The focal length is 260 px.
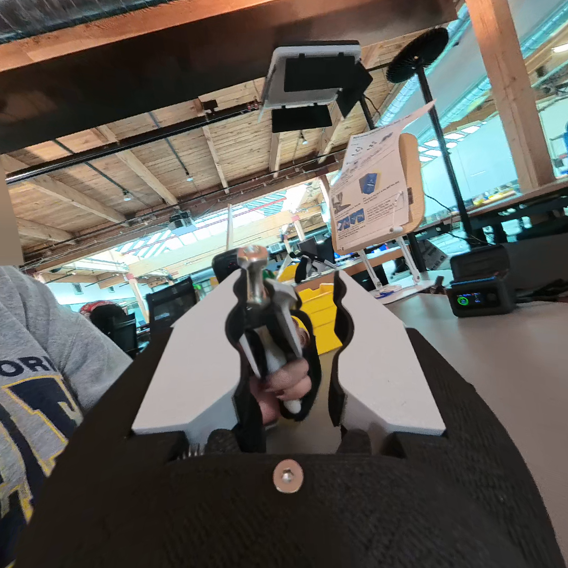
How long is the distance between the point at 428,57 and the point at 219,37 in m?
1.608

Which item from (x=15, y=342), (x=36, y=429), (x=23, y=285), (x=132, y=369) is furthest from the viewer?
(x=23, y=285)

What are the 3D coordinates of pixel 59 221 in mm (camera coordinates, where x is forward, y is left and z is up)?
(5052, 4154, 1121)

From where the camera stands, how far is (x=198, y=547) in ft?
0.132

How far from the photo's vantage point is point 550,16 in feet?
9.197

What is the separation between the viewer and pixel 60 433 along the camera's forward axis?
0.263 metres

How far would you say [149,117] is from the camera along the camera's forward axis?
3446 millimetres

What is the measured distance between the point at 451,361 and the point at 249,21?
2944mm

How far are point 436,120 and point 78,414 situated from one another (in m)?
2.370

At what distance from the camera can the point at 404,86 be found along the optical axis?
3.704 m

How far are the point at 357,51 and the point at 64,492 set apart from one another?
1035 millimetres

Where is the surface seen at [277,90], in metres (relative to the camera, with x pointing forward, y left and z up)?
(0.815, 0.015, 0.575)

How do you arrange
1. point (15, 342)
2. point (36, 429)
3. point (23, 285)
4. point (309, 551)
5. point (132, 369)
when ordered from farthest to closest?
point (23, 285), point (15, 342), point (36, 429), point (132, 369), point (309, 551)

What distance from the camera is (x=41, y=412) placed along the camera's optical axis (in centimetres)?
26.2

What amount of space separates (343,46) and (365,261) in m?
0.600

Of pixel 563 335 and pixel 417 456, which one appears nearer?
pixel 417 456

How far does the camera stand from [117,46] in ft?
6.922

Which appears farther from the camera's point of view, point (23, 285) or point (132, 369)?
point (23, 285)

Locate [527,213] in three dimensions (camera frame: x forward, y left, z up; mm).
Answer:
(1541, -1459, 414)

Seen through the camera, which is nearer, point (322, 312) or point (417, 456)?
point (417, 456)

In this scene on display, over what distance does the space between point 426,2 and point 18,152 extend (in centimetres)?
455.6

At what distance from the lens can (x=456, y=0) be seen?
8.702 ft

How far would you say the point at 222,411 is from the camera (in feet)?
0.222
